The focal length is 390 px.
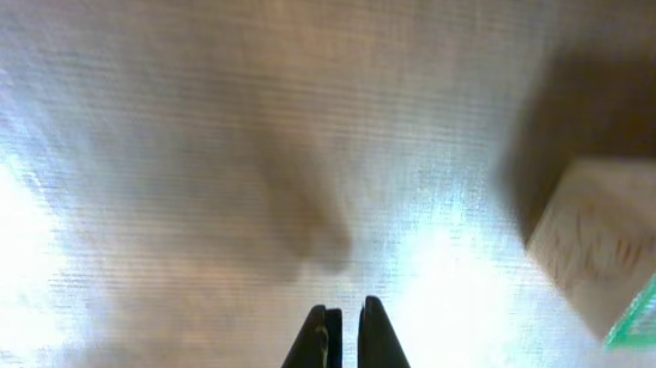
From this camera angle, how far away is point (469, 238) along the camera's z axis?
10.0 centimetres

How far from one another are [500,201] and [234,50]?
70 mm

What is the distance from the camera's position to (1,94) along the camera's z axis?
0.229 ft

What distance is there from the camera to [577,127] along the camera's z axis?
8.6 centimetres

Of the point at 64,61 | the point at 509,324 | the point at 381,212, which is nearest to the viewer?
the point at 64,61

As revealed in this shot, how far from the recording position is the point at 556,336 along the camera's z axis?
13.0 centimetres

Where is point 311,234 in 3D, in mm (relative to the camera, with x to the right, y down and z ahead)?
(-4, 12, 94)

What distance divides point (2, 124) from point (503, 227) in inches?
4.39

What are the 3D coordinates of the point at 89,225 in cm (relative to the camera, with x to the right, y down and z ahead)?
(-5.3, 0.9, 8.6)

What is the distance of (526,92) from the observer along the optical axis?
3.14 inches

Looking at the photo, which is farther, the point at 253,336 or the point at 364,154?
the point at 253,336

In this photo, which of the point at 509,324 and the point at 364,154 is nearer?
the point at 364,154

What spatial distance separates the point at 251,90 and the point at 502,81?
0.050m

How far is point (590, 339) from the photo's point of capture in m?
0.134

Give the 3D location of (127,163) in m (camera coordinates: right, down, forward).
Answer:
(-0.041, -0.004, 0.079)

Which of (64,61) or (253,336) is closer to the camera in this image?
(64,61)

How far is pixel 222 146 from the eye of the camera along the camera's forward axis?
0.261 feet

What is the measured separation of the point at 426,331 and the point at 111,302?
90 mm

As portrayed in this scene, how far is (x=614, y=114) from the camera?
8.5 centimetres

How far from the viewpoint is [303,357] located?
0.236 ft

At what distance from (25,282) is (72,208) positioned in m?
0.027

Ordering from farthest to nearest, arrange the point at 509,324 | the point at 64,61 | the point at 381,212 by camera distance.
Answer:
1. the point at 509,324
2. the point at 381,212
3. the point at 64,61

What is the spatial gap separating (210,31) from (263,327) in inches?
3.15
